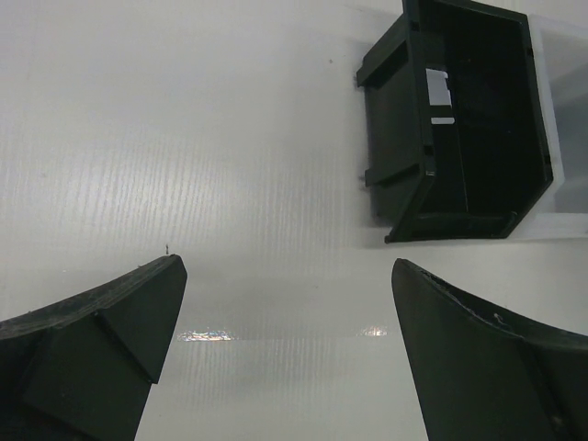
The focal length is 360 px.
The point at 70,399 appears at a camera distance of 7.9 centimetres.
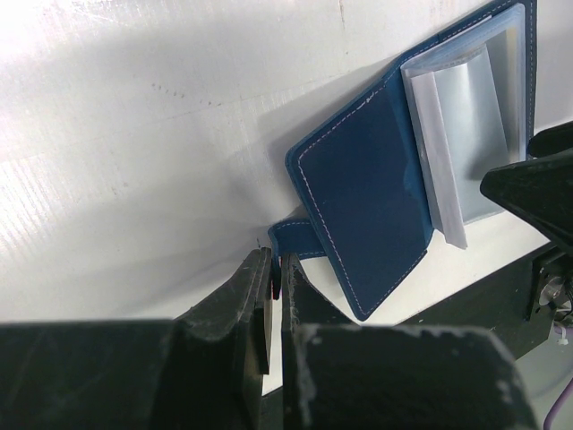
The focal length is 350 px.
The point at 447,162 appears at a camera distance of 16.9 centimetres.
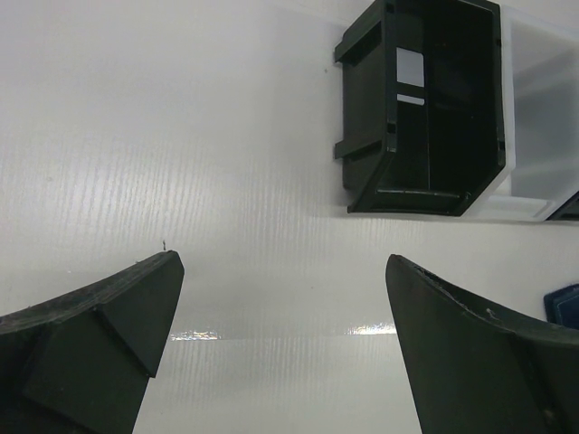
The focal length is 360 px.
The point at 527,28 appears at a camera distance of 31.8 centimetres.
